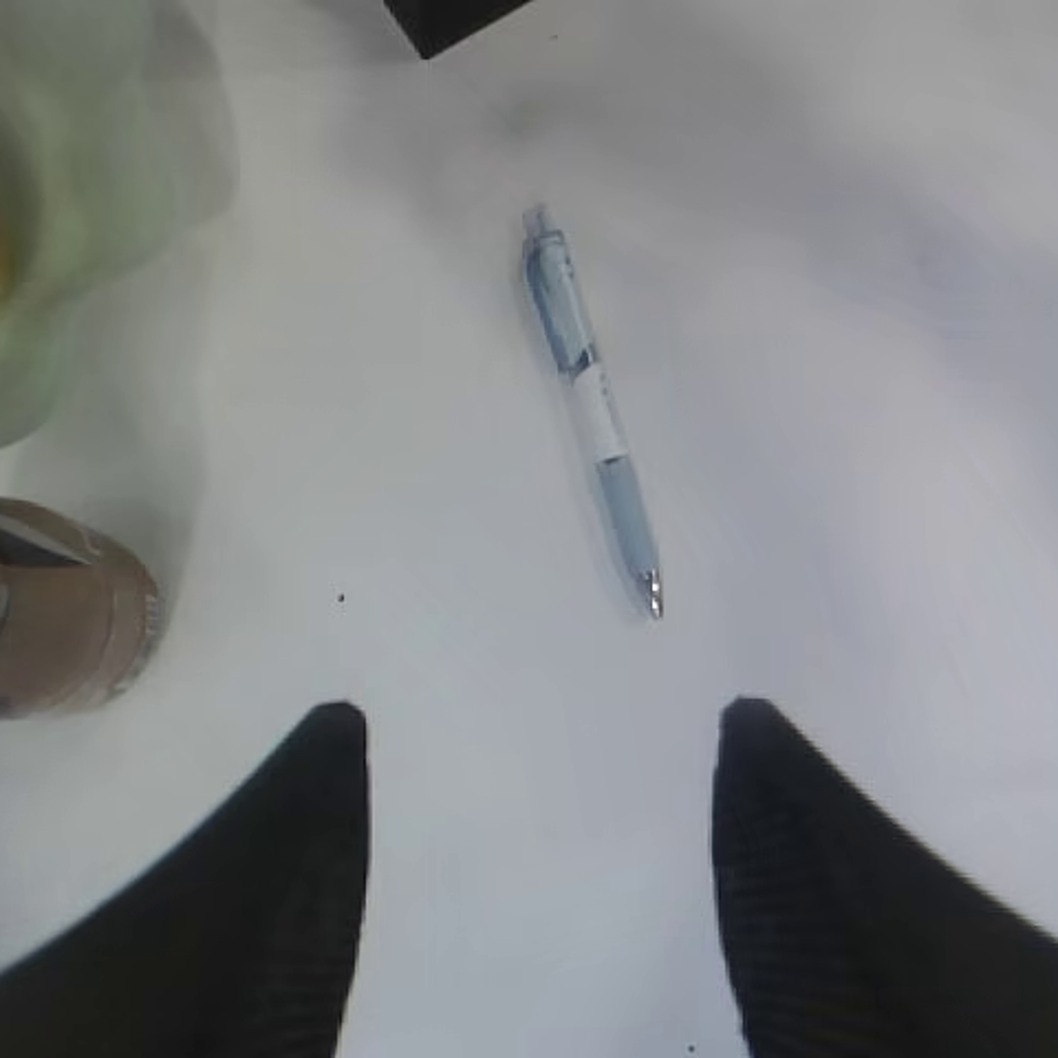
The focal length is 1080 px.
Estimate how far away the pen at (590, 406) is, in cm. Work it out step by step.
True size: about 14.9 cm
Edges: (532, 212), (653, 615)
Size in the image = sqrt((653 - 532)^2 + (615 - 212)^2) = 421 px
Distance = focal length * true size / size in the image = 1080 * 14.9 / 421 = 38.2 cm
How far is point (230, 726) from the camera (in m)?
0.347
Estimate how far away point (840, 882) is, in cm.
8.2
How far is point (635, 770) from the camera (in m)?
0.354
